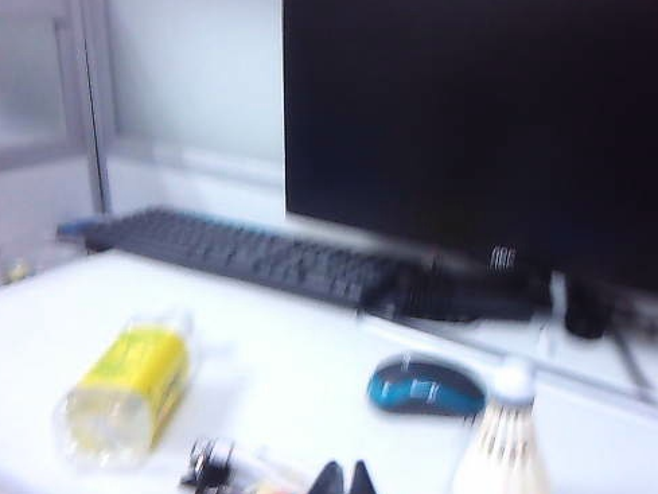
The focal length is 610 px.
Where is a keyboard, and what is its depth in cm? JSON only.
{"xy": [306, 267], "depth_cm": 70.7}
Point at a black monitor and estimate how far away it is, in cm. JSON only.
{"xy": [586, 90], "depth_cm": 50.0}
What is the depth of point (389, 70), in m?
0.587
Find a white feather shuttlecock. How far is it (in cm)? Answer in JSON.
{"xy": [499, 481], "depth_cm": 35.0}
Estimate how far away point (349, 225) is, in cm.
66.4
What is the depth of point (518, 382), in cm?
35.1
